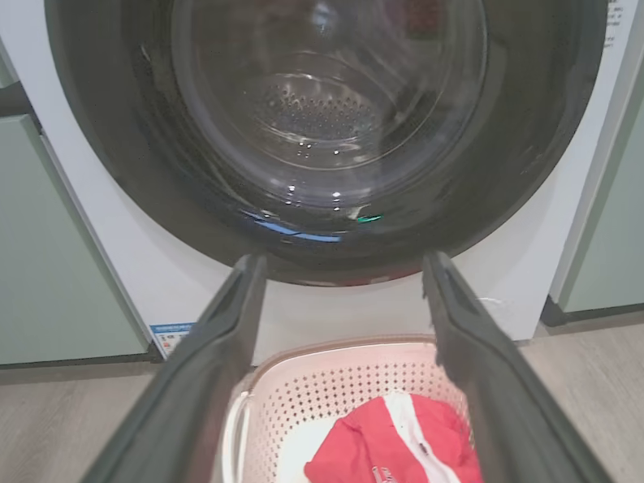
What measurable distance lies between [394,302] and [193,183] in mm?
323

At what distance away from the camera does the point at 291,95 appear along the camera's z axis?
0.43m

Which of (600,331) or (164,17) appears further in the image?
(600,331)

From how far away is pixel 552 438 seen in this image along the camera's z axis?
0.06 meters

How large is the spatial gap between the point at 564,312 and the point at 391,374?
11.94 inches

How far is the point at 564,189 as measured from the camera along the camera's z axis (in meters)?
0.47

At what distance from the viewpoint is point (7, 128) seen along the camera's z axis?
41.8 centimetres

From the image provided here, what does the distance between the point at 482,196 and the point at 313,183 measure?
0.653ft

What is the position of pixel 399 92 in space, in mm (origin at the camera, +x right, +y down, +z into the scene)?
(82, -160, 418)

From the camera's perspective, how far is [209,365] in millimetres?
75

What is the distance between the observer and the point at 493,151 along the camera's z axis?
398 mm

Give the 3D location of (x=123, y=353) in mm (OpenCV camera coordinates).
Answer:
(-310, 175, 665)

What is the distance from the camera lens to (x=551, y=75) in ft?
1.13

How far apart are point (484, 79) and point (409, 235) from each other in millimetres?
184

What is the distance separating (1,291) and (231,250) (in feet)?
1.13

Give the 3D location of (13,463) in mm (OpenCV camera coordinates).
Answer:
(-470, 338, 648)

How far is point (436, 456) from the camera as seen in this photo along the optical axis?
47.4 centimetres

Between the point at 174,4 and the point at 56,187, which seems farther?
the point at 56,187

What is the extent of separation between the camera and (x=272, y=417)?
557mm

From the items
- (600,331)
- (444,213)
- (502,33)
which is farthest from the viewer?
(600,331)

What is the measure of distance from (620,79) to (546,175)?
0.472 ft

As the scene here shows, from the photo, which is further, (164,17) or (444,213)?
(444,213)

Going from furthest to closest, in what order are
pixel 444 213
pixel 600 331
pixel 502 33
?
pixel 600 331
pixel 444 213
pixel 502 33
